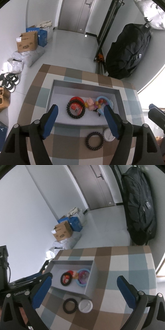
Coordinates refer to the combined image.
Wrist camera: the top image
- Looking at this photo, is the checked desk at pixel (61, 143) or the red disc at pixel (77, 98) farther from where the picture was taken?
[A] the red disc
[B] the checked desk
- A
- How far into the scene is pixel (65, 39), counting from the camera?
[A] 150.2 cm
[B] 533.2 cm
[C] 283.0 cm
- A
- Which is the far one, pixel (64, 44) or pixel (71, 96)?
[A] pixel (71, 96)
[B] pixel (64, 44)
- B
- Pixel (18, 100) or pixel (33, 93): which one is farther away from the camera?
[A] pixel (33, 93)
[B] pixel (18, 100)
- B
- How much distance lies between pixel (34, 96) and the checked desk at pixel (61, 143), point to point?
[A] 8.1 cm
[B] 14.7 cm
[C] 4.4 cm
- B
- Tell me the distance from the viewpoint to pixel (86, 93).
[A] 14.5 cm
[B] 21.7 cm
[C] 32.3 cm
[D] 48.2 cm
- B
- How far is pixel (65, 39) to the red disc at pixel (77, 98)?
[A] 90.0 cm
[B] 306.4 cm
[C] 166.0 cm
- C
